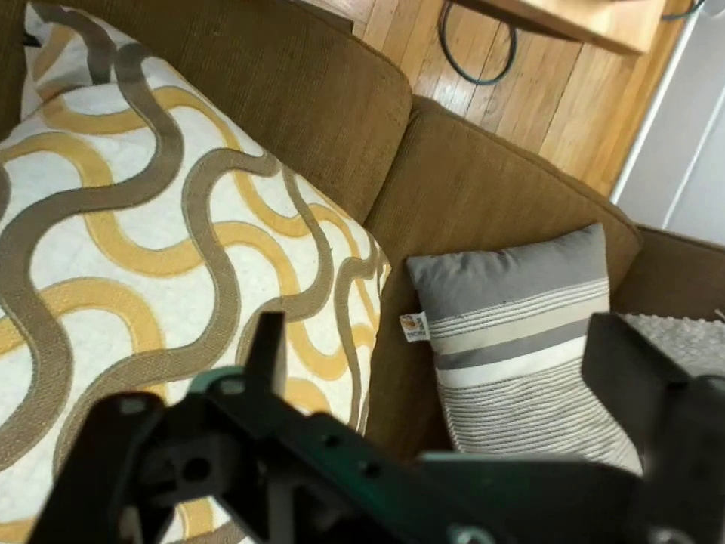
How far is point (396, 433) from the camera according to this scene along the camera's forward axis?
2.805 feet

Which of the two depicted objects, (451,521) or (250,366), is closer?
(451,521)

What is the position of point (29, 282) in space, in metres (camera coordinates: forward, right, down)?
(0.325, -0.202, 0.006)

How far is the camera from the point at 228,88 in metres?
0.573

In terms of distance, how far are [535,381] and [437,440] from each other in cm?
21.3

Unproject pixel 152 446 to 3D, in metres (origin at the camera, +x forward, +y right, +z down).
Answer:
(0.096, -0.037, 0.031)

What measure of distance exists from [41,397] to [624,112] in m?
1.631

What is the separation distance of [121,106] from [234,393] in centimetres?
37.1

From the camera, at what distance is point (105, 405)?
104 millimetres

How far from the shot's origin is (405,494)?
3.05 inches

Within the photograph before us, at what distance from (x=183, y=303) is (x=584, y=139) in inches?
55.69

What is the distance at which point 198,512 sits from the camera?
0.370 metres

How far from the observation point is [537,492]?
0.090 meters

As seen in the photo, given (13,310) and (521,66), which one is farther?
(521,66)

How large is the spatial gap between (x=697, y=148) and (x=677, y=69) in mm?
256

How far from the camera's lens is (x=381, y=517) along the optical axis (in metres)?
0.073

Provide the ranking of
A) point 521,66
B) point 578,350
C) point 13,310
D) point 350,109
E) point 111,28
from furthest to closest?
point 521,66 > point 578,350 > point 350,109 > point 111,28 > point 13,310

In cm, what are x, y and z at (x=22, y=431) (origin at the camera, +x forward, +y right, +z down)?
(30.3, -19.3, 9.1)

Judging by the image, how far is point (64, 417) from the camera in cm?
31.6

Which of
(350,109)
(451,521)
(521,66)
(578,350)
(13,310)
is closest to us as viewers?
(451,521)

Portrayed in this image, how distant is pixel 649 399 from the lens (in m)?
0.133

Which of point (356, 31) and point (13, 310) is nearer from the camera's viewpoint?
point (13, 310)

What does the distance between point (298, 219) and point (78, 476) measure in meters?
0.415
